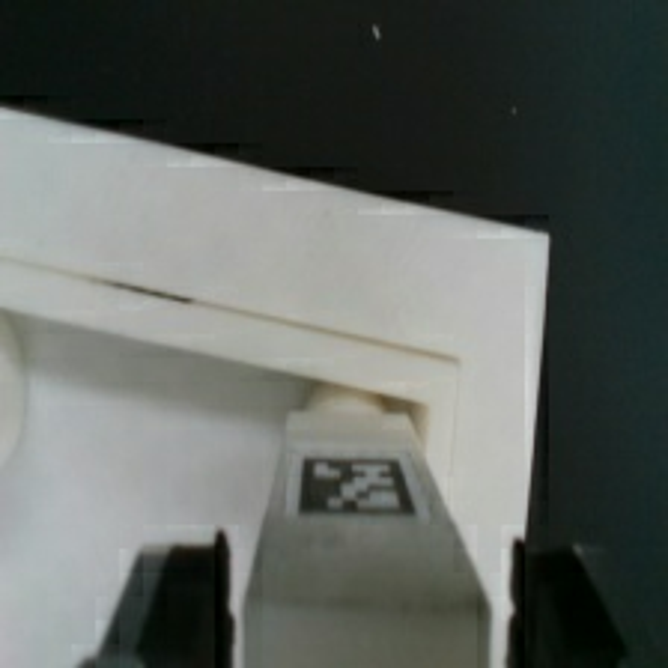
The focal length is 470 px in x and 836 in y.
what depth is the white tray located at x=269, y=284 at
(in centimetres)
Somewhere near 11.6 cm.
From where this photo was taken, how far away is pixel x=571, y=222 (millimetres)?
146 mm, roughly.
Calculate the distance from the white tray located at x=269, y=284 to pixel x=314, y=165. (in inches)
About 1.4 in, straight-line.
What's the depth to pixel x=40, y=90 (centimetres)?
14.1 cm from the camera.
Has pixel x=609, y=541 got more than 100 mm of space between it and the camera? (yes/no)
Yes.
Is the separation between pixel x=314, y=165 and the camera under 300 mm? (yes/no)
Yes.
